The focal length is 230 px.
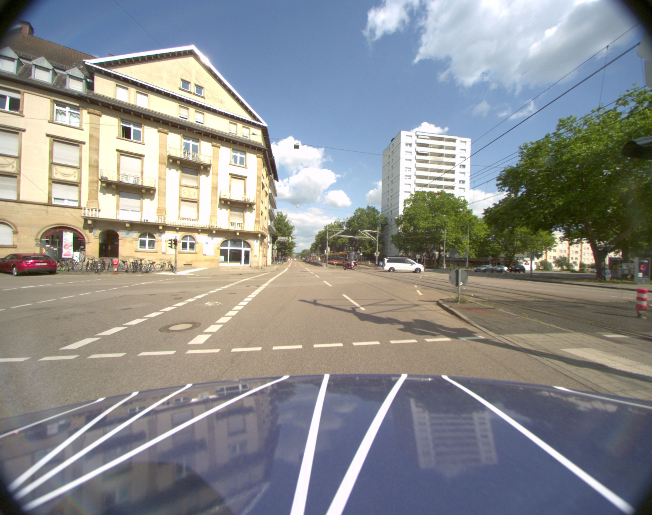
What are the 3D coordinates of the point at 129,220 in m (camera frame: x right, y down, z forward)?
(-18.85, -3.73, 21.87)

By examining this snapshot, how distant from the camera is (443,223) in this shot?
54.6 meters

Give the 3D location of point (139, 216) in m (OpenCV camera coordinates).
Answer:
(-18.21, -4.16, 22.17)

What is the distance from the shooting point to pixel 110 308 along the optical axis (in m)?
7.40

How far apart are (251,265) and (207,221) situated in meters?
7.11

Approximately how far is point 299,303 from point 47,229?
25832 mm

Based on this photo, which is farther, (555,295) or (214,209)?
(214,209)

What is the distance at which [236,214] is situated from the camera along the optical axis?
92.1 feet

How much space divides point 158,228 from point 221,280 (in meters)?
13.6

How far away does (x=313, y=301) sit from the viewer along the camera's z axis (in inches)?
350

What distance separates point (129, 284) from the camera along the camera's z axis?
13.0m

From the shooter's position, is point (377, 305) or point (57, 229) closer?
point (377, 305)

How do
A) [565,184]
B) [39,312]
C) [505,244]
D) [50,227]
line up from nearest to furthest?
[39,312] < [50,227] < [565,184] < [505,244]

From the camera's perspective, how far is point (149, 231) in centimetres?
2335

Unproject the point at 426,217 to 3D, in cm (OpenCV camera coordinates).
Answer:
(2505, -1069, 5796)

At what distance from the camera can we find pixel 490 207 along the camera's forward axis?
32233mm

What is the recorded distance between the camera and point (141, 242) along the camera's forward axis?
26960 mm

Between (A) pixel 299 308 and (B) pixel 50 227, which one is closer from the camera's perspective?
(A) pixel 299 308

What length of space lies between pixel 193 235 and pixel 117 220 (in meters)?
6.29

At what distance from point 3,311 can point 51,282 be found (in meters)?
8.96

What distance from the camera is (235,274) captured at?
21949 mm

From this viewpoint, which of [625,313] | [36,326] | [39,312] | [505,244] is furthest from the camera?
[505,244]

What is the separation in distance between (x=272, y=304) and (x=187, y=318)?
107 inches
